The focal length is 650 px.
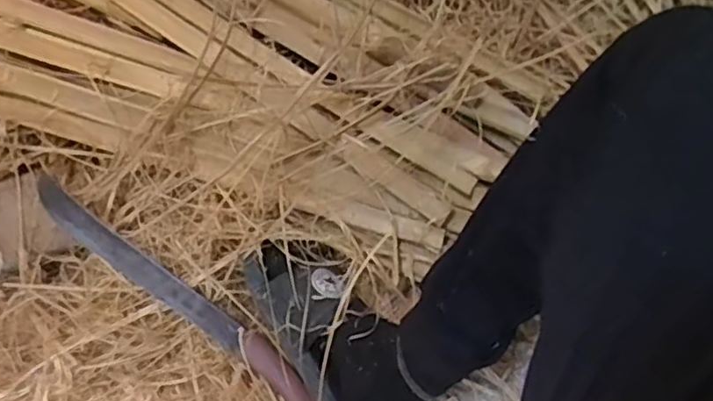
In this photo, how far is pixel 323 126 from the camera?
2.441 feet

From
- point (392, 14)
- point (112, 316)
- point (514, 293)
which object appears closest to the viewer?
point (514, 293)

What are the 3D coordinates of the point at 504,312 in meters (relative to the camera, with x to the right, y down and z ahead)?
(0.139, 0.106, 0.617)

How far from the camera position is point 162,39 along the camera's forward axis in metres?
0.765

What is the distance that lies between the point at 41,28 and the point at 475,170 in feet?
1.697

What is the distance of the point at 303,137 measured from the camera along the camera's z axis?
0.749 metres

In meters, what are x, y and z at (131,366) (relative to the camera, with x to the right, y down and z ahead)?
(-0.246, 0.181, 0.693)

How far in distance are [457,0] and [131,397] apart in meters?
0.584

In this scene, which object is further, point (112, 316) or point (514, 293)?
point (112, 316)

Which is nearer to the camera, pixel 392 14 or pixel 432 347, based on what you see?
pixel 432 347

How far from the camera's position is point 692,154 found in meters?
0.489

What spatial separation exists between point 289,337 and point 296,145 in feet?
0.729

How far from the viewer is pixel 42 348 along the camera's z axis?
2.251 ft

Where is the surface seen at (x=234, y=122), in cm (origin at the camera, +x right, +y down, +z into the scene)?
(-13.8, -8.7, 73.5)

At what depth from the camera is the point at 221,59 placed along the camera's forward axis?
74.0cm

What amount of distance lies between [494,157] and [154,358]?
446 mm

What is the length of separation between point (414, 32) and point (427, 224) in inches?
8.80

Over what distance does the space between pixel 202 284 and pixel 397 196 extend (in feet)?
0.782

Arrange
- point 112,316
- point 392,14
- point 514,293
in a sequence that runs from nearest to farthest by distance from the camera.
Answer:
point 514,293 → point 112,316 → point 392,14

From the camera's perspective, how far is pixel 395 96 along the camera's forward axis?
2.395 ft

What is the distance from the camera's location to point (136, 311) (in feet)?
2.308

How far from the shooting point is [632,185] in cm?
51.5

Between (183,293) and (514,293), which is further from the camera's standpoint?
(183,293)
